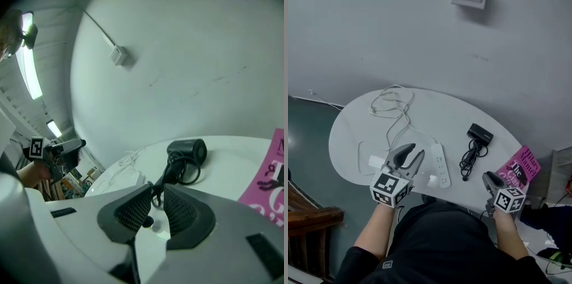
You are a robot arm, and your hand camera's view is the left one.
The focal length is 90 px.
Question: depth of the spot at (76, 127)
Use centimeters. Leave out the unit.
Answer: 262.1

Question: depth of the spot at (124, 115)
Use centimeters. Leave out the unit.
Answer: 66.2

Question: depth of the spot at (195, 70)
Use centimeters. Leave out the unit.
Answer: 23.3

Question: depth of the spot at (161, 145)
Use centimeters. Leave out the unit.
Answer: 52.1

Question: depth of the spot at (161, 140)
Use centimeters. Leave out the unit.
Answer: 56.3

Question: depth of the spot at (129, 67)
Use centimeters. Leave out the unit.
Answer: 40.1

